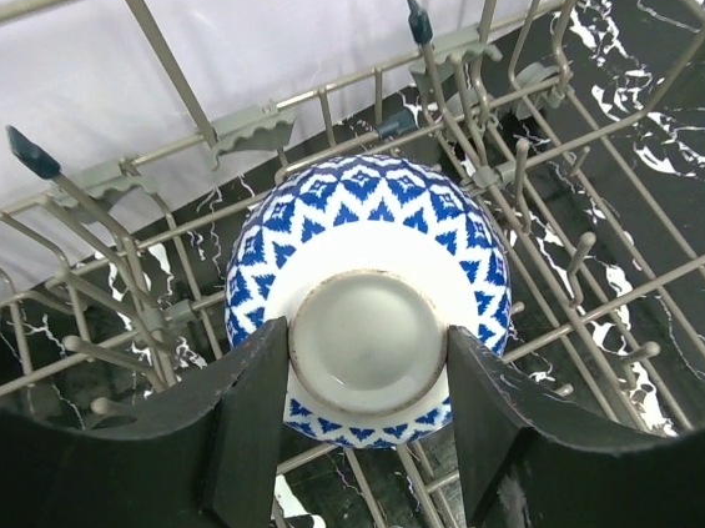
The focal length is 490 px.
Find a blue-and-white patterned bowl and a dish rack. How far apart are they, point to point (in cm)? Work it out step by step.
Blue-and-white patterned bowl: at (374, 255), depth ≈ 14.6 cm
Dish rack: at (461, 121), depth ≈ 29.6 cm
Difference across the image ≈ 10.2 cm
Depth difference = 29.6 − 14.6 = 15.0 cm
Straight-line distance = √(difference across the image² + depth difference²) = √(10.2² + 15.0²) = 18.1 cm
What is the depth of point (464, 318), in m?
0.154
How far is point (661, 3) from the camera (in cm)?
35.2
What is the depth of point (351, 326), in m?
0.146
